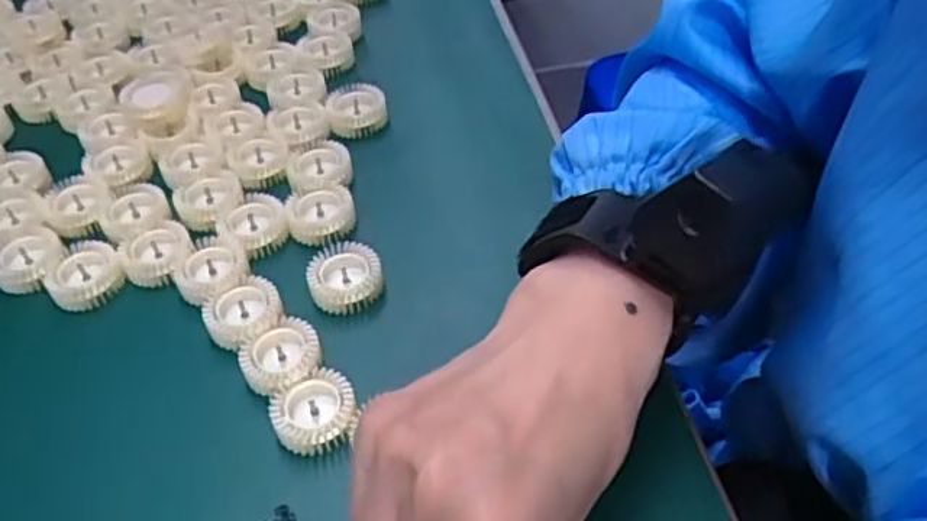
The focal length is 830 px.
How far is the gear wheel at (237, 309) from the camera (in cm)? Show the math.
Opposite edges: (209, 334), (277, 289)
Real size: about 3.4 cm
Size in the image = sqrt((277 - 209)^2 + (334 - 289)^2) = 82 px
Distance = focal length * real size / size in the image = 830 * 3.4 / 82 = 34.4 cm
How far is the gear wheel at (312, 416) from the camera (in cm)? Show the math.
Opposite edges: (276, 436), (354, 392)
Real size: about 3.4 cm
Size in the image = sqrt((354 - 276)^2 + (436 - 392)^2) = 90 px
Distance = focal length * real size / size in the image = 830 * 3.4 / 90 = 31.4 cm
